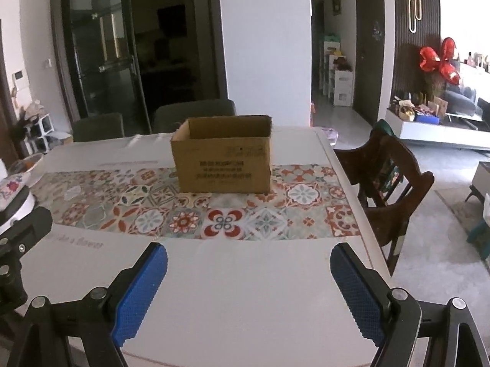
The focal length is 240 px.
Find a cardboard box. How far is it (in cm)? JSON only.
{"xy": [218, 154], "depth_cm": 52.2}
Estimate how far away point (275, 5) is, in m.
1.232
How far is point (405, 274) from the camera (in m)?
1.044
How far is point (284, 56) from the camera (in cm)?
143.1
